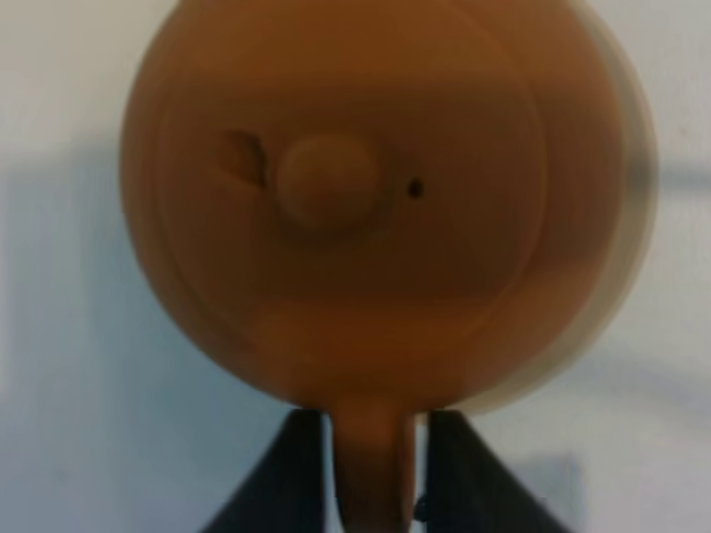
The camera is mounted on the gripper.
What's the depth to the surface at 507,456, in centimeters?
about 16.0 cm
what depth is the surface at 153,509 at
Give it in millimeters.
about 178 mm
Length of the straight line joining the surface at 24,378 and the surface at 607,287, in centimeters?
about 14.8 cm
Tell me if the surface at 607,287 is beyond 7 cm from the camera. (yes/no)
yes
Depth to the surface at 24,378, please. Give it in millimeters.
about 180 mm
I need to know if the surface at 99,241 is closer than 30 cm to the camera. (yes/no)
yes
